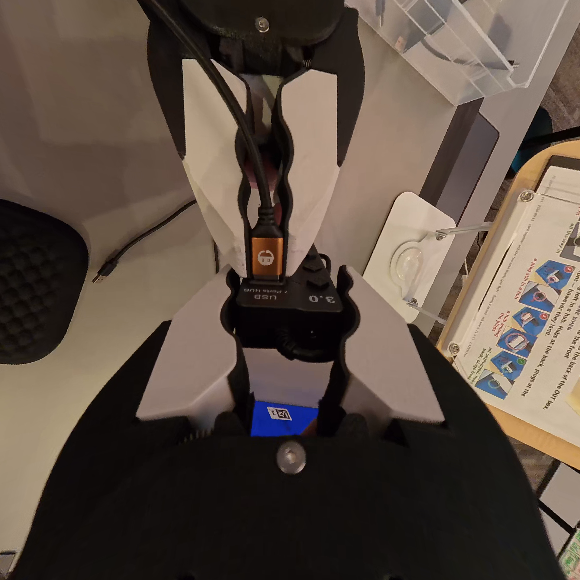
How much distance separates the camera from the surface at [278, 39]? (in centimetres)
10.4
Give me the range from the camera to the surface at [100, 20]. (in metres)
0.254
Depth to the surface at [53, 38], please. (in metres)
0.247
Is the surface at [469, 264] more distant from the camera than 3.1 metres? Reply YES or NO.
NO
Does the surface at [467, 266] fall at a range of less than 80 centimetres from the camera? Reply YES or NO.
NO
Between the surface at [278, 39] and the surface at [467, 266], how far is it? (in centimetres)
186.9
